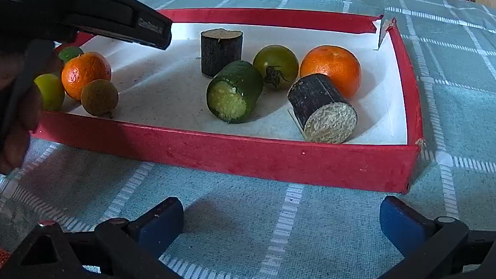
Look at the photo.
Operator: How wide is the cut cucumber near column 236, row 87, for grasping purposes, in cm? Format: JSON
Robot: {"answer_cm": 3.3}
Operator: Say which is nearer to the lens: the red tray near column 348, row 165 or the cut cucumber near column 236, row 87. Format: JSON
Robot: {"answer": "red tray"}
